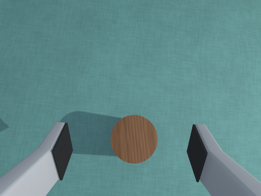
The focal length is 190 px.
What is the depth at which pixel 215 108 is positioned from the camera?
0.276 metres

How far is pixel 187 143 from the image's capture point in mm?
262

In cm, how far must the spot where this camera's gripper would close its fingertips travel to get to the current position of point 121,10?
23.9

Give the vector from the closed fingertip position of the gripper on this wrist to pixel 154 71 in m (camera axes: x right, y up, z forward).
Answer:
(0.035, 0.062, 0.165)

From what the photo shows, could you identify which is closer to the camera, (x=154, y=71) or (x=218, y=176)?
(x=218, y=176)

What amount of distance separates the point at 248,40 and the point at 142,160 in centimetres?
26.1

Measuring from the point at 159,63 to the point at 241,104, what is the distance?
0.136m

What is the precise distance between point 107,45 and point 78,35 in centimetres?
4.5

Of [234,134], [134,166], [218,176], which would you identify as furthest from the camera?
[234,134]

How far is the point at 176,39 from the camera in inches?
11.45

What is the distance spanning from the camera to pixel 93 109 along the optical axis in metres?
0.257

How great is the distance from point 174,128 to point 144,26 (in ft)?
0.526

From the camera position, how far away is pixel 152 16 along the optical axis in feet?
0.965

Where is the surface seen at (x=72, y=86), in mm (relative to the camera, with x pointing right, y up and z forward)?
(-80, 15, 260)

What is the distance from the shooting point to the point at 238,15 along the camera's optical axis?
0.311 m

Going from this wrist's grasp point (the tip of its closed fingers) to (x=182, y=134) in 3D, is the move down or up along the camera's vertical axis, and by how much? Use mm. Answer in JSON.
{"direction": "down", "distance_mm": 27}

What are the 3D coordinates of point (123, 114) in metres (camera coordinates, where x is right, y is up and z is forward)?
(-0.009, -0.023, 0.260)

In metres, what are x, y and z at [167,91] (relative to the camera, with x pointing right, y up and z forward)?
(0.054, 0.010, 0.273)

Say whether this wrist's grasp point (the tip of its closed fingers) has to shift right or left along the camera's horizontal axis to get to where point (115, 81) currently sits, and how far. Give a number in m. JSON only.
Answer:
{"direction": "left", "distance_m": 0.021}

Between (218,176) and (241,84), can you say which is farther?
(241,84)

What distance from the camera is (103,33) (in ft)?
0.919

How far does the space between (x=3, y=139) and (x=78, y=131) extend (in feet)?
0.304

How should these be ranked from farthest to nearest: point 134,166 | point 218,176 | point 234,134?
point 234,134 → point 134,166 → point 218,176

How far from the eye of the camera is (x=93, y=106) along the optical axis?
258 mm

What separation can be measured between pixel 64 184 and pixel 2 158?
0.083 meters

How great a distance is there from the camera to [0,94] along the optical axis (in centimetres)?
24.8
